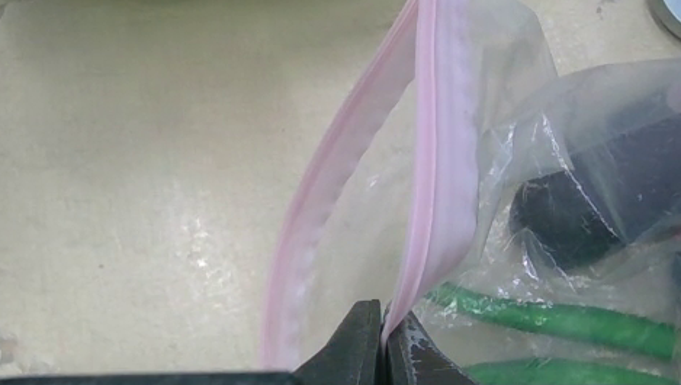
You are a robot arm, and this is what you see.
Now determine: the spot at (x=642, y=128) or the spot at (x=433, y=257), which is farther from the camera? Answer in a sentence.
The spot at (x=642, y=128) is more distant.
i need the depth for the spot at (x=416, y=25)
Answer in a sentence.
Its depth is about 0.154 m.
How far away does the spot at (x=64, y=177) sit from the point where this was shot? Tell me briefly.
0.346 m from the camera.
How much distance separates the camera from the spot at (x=73, y=138)? Tell me briefly.
0.352 m.
need distance the spot at (x=416, y=25) to the spot at (x=642, y=128)
Tell me briefly.
Close to 0.093 m.
